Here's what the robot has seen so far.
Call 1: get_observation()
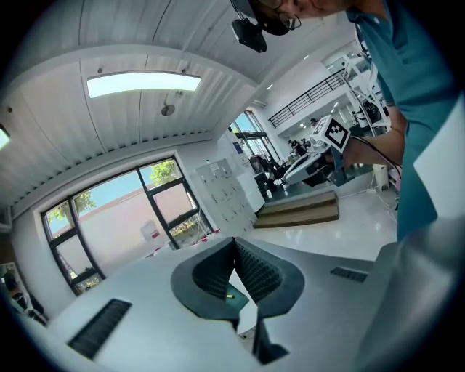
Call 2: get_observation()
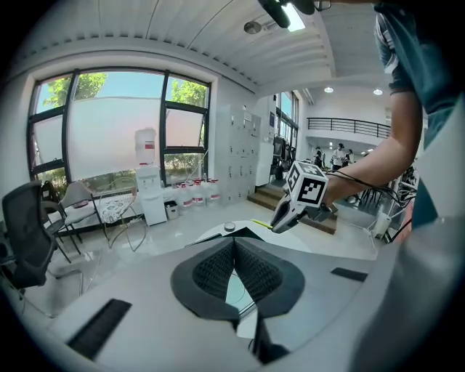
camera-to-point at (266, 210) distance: 231 cm
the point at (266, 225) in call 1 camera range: 256 cm
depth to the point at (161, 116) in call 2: 168 cm
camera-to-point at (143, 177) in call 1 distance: 230 cm
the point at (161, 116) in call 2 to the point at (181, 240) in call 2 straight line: 220 cm
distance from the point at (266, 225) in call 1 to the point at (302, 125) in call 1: 891 cm
